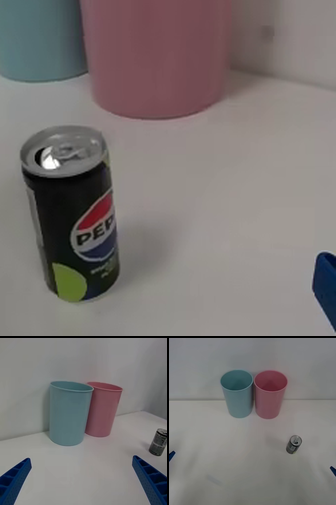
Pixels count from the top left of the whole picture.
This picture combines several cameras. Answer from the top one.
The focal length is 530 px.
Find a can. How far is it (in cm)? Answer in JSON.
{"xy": [74, 214], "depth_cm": 30.3}
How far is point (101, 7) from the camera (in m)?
0.494
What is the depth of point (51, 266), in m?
0.328
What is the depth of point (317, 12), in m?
0.540
